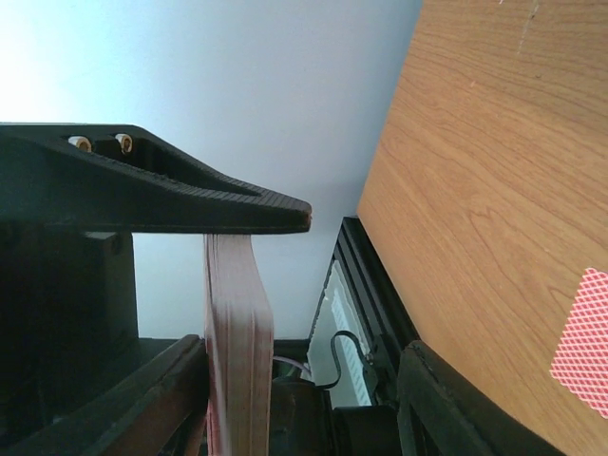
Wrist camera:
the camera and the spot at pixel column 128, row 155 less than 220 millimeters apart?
yes
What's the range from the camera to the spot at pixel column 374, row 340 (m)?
Close to 0.408 meters.
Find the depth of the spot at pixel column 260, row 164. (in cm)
I'd estimate 49.8 centimeters.
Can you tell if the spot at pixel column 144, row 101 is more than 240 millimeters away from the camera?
yes
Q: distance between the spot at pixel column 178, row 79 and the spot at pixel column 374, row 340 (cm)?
My estimate is 36.8 centimeters.
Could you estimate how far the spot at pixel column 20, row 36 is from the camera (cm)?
The camera is 37.7 centimeters from the spot at pixel column 20, row 36.
